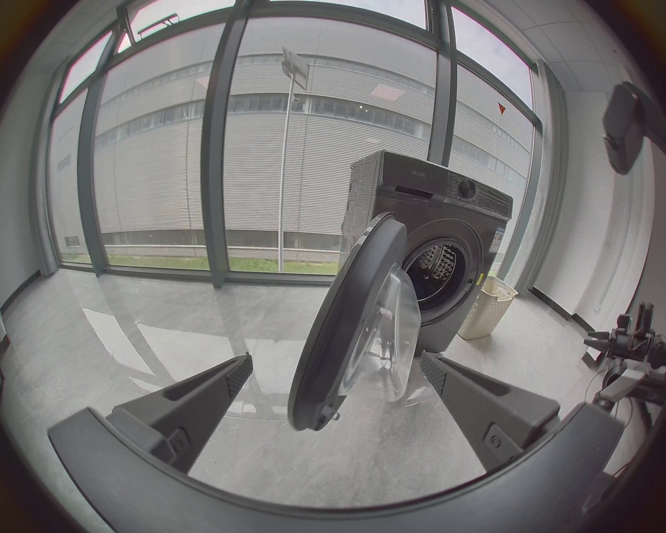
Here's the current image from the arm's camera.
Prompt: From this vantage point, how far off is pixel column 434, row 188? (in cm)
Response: 44.4 centimetres

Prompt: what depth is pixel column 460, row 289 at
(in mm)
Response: 646 millimetres

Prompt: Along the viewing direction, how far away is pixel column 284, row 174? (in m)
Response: 1.058 metres

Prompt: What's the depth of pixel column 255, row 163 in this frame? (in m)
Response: 0.997 metres

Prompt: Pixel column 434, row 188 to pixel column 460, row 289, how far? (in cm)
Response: 44.1 centimetres

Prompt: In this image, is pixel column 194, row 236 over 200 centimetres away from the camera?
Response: no

